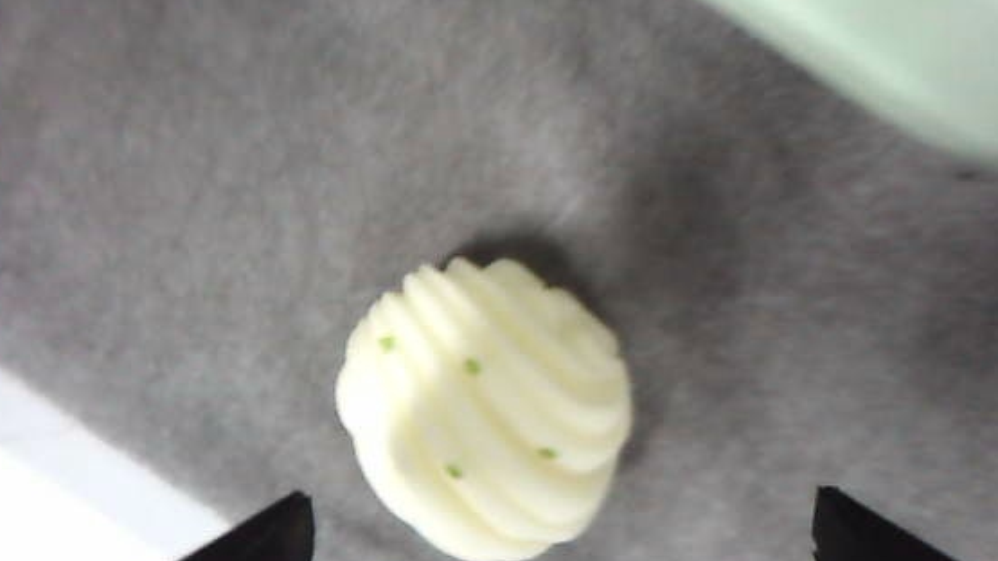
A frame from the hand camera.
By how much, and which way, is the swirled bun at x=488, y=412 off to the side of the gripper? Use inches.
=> Left 0.5 in.
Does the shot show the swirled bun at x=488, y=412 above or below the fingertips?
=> Above.
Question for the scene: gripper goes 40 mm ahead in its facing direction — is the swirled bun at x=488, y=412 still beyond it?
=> No.
